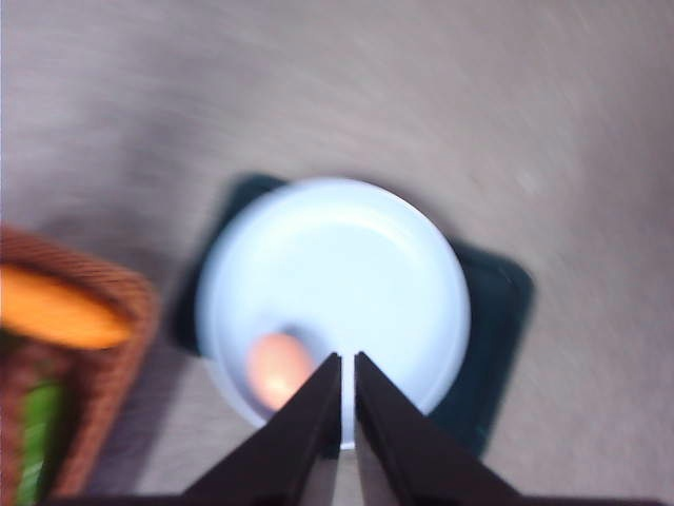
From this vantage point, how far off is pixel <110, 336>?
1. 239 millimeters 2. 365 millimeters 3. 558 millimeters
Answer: 2
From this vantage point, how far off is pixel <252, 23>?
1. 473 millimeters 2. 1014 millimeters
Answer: 1
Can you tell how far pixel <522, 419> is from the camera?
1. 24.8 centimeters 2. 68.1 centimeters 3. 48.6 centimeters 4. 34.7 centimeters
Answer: 4
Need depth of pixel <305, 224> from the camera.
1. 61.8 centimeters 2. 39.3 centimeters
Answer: 2
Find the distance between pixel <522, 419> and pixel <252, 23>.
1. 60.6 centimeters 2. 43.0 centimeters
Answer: 2
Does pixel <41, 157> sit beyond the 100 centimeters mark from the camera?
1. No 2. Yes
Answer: 1
